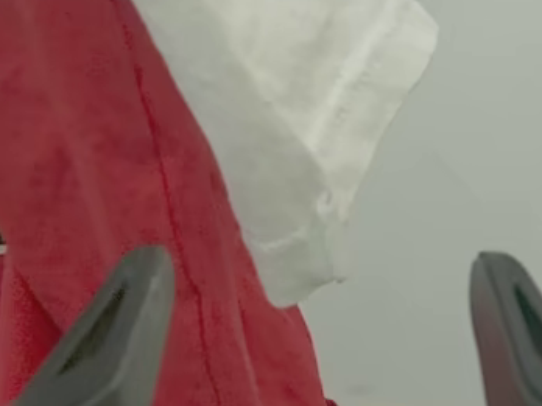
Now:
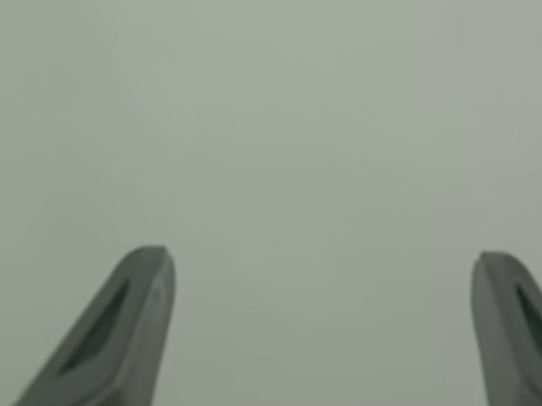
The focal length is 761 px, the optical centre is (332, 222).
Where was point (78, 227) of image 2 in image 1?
[391, 162]
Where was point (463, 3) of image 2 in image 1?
out of view
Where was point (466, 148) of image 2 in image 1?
out of view
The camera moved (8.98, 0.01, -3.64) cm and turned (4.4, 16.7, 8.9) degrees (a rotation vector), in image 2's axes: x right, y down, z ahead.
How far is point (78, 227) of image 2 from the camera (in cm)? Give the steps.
Same point in image 1: (391, 162)
Lens distortion: small
Without the rotation = (391, 162) rotated by (-4.4, -16.7, -8.9) degrees = (162, 229)
Shift in x = 162 − 78 = 84 px
Pixels from centre = 162 − 332 = -170 px
Depth = (focal length × move right − pixels from centre × move ahead) ÷ shift = (761 × 8.98 − (-170) × (-3.64)) ÷ 84 = (6833.78 − 618.8) ÷ 84 = 6214.98 ÷ 84 = 74.0 cm
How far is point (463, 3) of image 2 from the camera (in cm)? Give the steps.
Same point in image 1: out of view, so can't triangulate
Depth ≈ 61.9 cm
